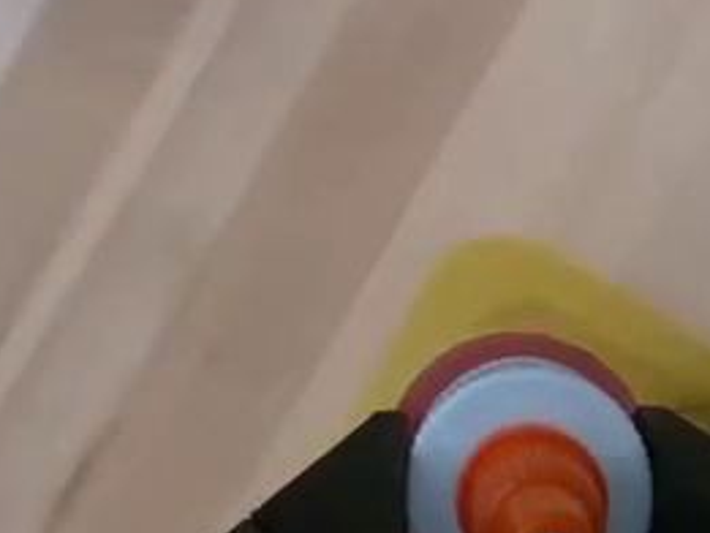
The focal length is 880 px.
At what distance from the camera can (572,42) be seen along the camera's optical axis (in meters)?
0.263

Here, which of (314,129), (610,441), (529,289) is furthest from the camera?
(314,129)

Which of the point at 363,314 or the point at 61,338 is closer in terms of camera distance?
the point at 363,314

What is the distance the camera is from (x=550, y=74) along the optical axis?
0.868ft

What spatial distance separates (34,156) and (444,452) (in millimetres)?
250

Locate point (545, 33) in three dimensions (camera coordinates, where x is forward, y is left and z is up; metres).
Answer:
(0.266, -0.058, 0.071)

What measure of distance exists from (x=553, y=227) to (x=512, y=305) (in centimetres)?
2.7

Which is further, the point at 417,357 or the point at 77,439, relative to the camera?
the point at 77,439

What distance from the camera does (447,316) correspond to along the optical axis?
264mm

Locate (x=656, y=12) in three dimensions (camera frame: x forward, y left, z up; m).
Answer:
(0.257, -0.090, 0.076)

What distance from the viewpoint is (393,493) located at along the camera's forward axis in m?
0.083

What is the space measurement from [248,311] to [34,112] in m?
0.102

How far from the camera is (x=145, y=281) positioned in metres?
0.293

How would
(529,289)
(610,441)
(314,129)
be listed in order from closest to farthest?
(610,441)
(529,289)
(314,129)

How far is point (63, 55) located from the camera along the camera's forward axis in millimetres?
308

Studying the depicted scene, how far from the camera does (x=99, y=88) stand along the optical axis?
30.3 cm

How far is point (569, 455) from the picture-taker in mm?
88

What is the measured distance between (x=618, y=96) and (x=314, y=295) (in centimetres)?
11.1

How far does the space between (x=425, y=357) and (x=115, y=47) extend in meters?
0.146

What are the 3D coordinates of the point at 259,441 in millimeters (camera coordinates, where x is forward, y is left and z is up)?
(279, 29, -55)

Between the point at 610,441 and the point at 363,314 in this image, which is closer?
the point at 610,441

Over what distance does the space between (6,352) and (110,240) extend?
51 mm

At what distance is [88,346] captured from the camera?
296 millimetres
